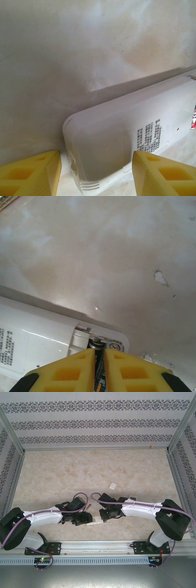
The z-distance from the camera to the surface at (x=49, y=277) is 11 cm.
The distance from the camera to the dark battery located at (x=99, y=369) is 10 cm.
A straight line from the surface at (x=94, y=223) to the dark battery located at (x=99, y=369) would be 9 cm long.
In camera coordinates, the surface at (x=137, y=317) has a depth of 10 cm.
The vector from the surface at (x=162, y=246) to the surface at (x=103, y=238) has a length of 4 cm.
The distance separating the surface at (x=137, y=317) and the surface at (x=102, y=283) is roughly 3 cm.
